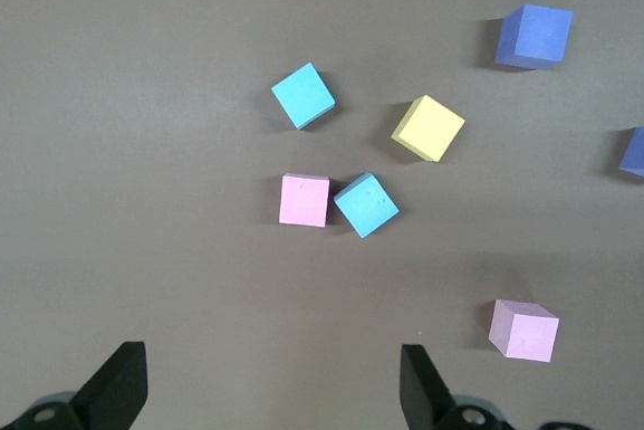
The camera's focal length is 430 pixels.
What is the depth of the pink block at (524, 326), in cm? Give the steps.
Actual span ≈ 7.8 cm
Edges: (518, 358), (529, 303)
Apparent span = sqrt((529 - 518)^2 + (358 - 303)^2) = 56 px
Depth = focal length * actual span / apparent span = 430 * 7.8 / 56 = 59.9 cm
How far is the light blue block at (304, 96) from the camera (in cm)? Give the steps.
Actual span ≈ 6.3 cm
Edges: (290, 74), (317, 117)
Apparent span = sqrt((317 - 290)^2 + (117 - 74)^2) = 51 px
Depth = focal length * actual span / apparent span = 430 * 6.3 / 51 = 53.1 cm
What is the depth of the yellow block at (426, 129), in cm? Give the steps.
Actual span ≈ 6.6 cm
Edges: (413, 150), (442, 106)
Apparent span = sqrt((442 - 413)^2 + (150 - 106)^2) = 53 px
Depth = focal length * actual span / apparent span = 430 * 6.6 / 53 = 53.5 cm
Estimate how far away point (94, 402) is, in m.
0.115
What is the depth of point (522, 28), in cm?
52.5
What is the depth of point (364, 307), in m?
0.639
